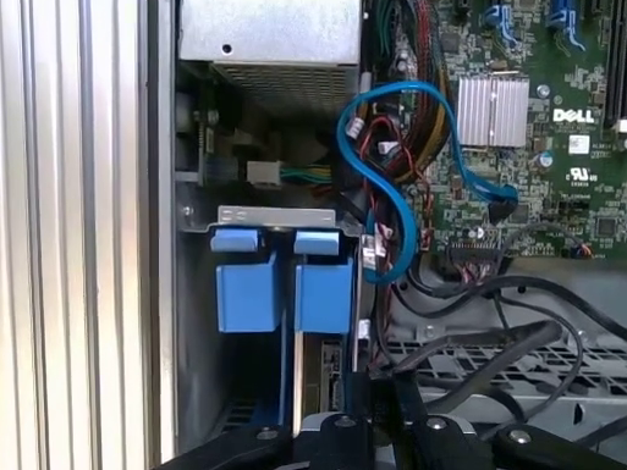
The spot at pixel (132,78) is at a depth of 33.6 centimetres.
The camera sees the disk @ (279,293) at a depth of 19.3 centimetres.
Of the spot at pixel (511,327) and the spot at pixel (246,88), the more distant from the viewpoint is the spot at pixel (511,327).
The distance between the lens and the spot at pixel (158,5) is 16.7 centimetres.
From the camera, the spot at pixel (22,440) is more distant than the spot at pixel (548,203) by 4.8 centimetres.
